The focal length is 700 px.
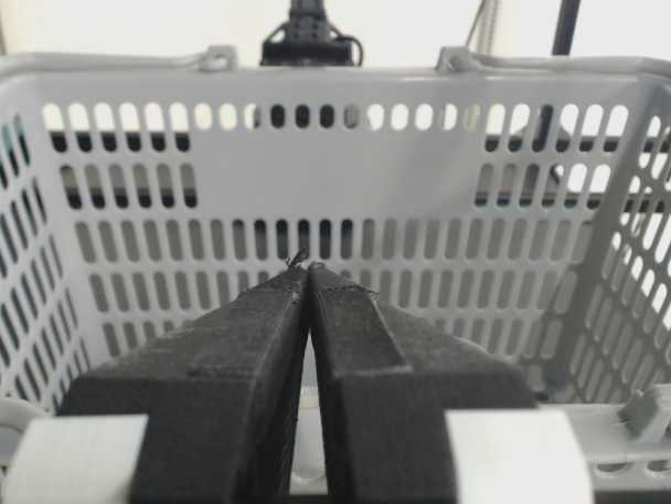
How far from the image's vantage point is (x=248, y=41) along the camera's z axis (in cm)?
94.6

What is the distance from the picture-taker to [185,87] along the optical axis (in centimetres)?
37.1

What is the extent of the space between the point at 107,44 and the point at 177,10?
111 millimetres

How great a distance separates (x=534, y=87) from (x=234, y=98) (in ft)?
0.531

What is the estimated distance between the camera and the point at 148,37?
0.942 m

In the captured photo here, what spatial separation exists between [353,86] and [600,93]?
0.136 meters

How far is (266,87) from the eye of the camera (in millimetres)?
377

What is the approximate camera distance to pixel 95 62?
365mm

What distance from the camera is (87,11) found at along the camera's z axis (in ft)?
3.036

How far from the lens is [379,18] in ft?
3.027

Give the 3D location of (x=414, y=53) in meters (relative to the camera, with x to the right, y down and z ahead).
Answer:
(0.106, -0.267, 0.949)

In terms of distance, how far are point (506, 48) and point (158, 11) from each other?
1.533 feet

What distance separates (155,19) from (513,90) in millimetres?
683

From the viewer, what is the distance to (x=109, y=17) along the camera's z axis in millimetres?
929

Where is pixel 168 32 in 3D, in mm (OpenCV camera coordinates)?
(-225, -295, 939)

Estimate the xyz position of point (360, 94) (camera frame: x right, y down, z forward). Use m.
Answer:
(0.013, -0.085, 0.380)

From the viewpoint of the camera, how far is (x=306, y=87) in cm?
37.7
